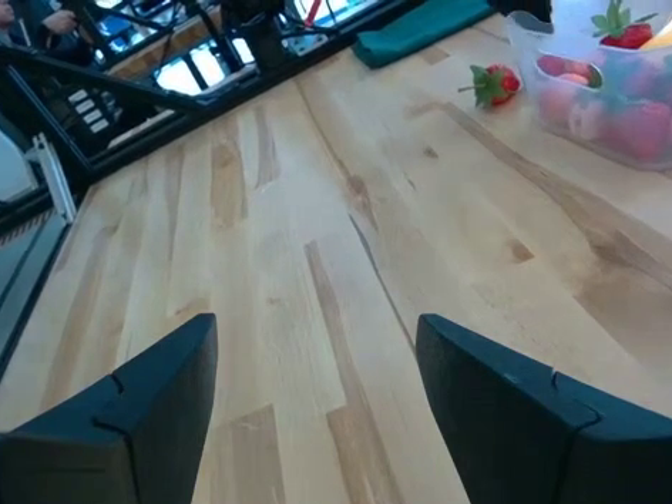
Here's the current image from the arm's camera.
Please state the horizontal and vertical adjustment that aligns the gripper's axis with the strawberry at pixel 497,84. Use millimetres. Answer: 167 to the right, 55 up
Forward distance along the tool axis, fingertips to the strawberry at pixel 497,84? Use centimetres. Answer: 32.3
